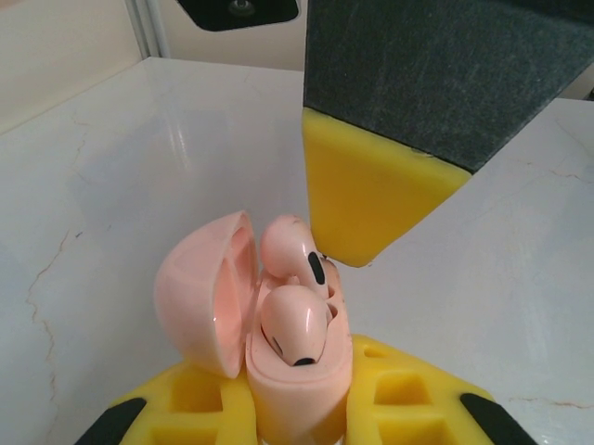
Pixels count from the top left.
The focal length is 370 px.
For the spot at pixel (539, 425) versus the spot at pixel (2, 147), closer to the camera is the spot at pixel (539, 425).
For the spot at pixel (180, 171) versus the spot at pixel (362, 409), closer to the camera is the spot at pixel (362, 409).
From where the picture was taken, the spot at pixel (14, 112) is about 490 mm away.
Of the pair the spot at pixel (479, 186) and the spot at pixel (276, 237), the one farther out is the spot at pixel (479, 186).
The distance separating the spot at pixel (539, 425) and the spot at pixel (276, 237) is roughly 199 mm.
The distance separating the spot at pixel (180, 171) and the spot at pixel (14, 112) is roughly 304 mm.
